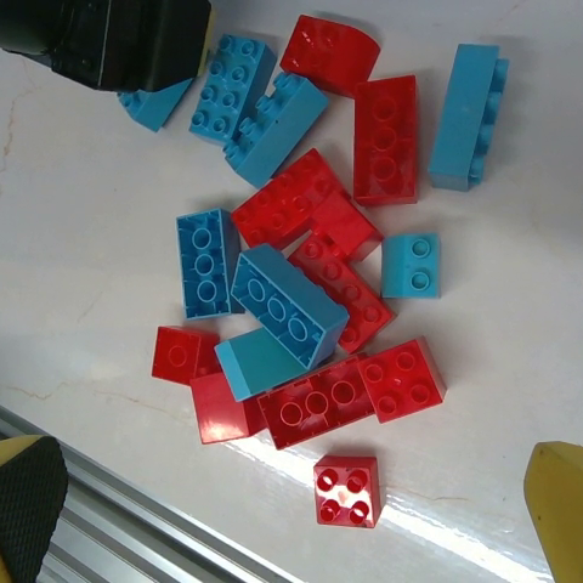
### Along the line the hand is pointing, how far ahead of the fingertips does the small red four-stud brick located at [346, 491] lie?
0.109 metres from the fingertips.

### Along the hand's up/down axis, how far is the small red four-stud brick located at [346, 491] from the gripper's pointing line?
Target offset 0.135 metres down.

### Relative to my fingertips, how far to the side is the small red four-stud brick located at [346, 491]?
Maybe 0.029 metres right.

